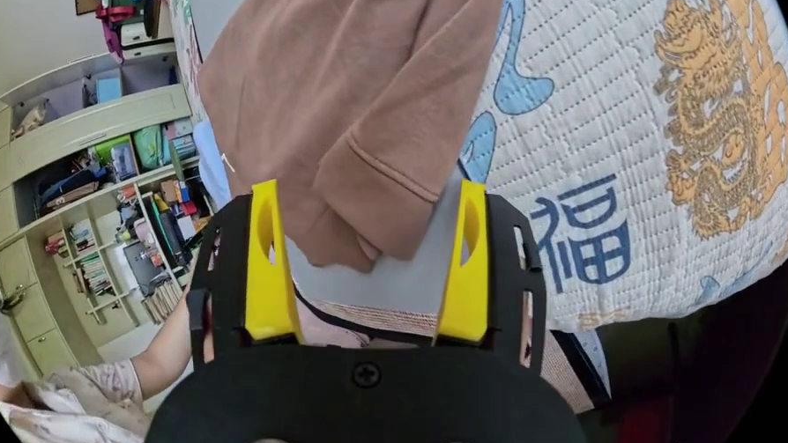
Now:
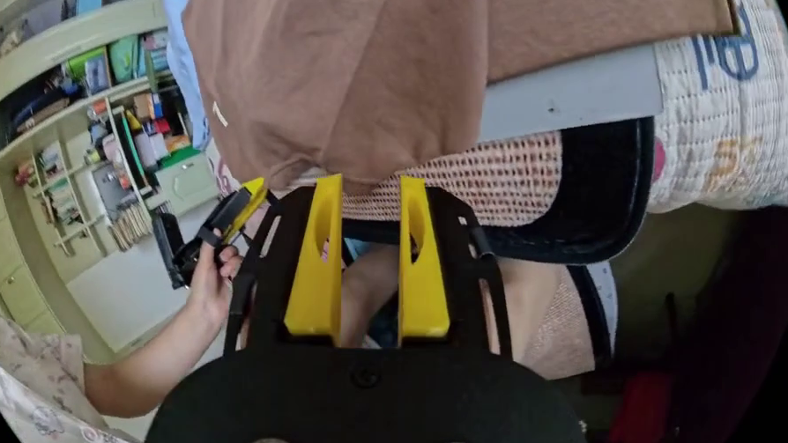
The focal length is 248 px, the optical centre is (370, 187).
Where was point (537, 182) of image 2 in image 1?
hidden
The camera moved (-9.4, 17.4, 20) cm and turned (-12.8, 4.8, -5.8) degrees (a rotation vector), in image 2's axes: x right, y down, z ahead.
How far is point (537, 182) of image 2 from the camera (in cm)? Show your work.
Same point in image 1: hidden, so can't triangulate
Depth ~ 22.6 cm
